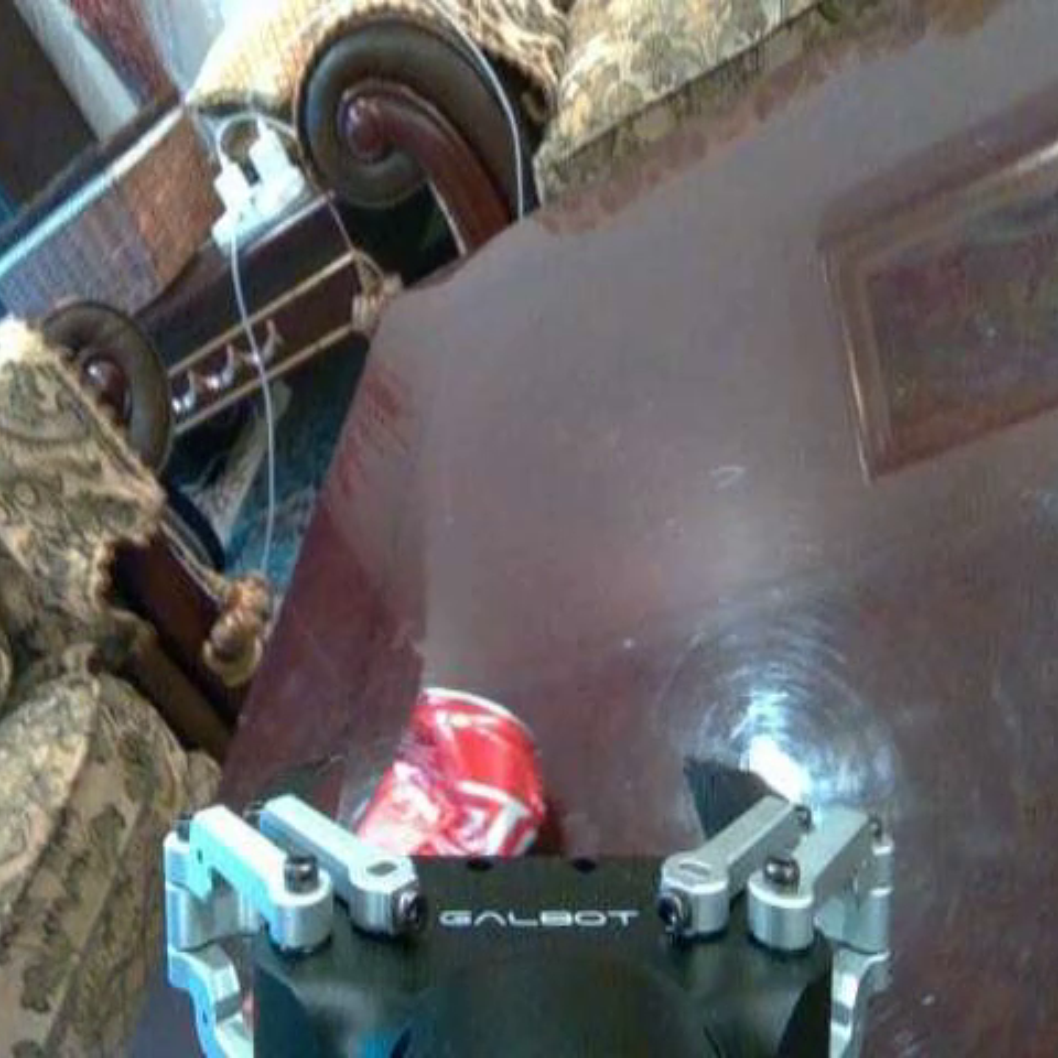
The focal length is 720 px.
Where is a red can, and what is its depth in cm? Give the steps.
Pixel: (468, 776)
Endpoints: (396, 753), (541, 826)
Span in pixels = sqrt((541 - 396)**2 + (826 - 753)**2) = 162 px
Real span ~ 5.9 cm
Depth = focal length * real span / span in pixels = 720 * 5.9 / 162 = 26.2 cm
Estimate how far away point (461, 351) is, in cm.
59.2
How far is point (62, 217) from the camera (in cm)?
134.7
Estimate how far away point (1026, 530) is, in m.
0.258
